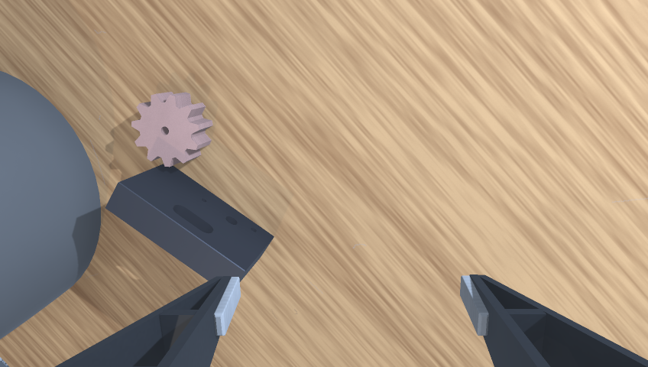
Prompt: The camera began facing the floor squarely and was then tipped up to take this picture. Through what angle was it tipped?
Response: 19 degrees.

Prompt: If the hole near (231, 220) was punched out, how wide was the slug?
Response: 10 mm.

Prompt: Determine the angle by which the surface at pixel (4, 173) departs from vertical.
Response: 1 degree.

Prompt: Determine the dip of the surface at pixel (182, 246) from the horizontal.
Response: 0 degrees.

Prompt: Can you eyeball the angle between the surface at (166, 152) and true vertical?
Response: 90 degrees.

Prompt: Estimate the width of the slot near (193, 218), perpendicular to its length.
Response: 13 mm.

